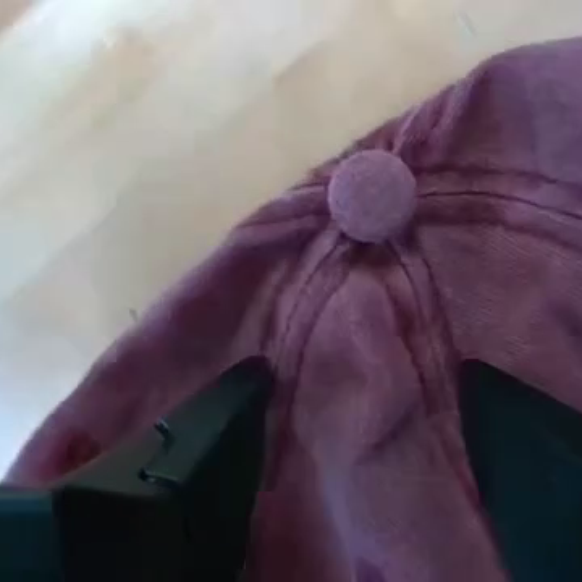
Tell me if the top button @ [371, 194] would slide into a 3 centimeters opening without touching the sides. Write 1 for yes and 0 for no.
1

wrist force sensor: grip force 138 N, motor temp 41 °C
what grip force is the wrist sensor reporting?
The grip force reads 138 N.

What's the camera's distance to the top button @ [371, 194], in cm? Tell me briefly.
The camera is 10.3 centimeters from the top button @ [371, 194].

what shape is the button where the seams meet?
It's round, like a small disc.

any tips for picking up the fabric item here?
Pinch a fold of the soft fabric between the jaws and lift gently.

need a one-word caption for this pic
Cap

